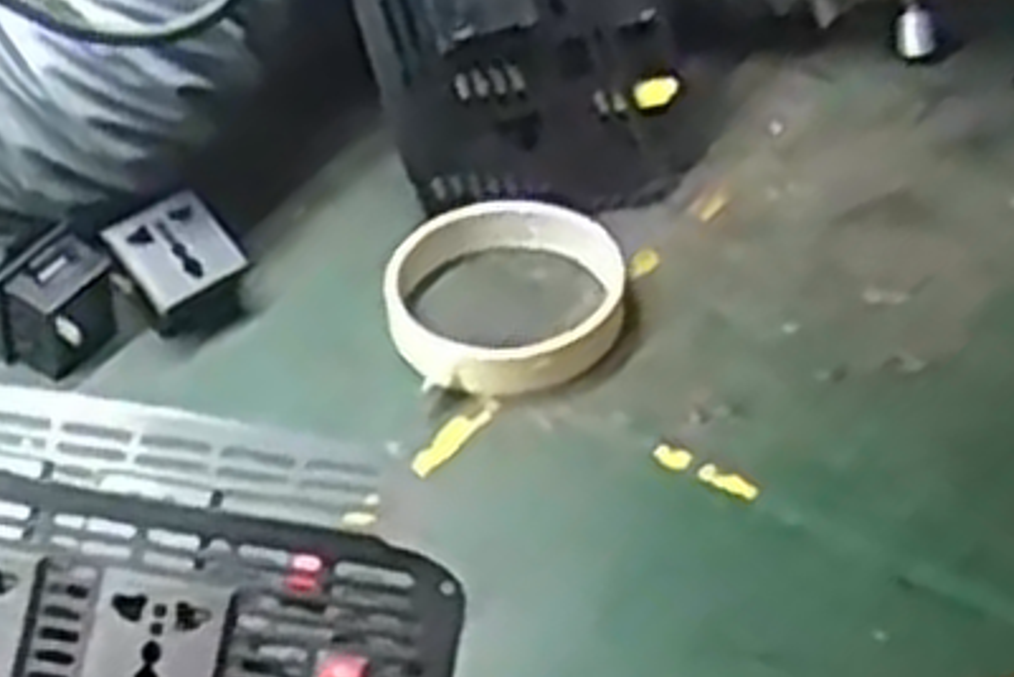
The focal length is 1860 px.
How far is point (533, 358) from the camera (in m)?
0.66
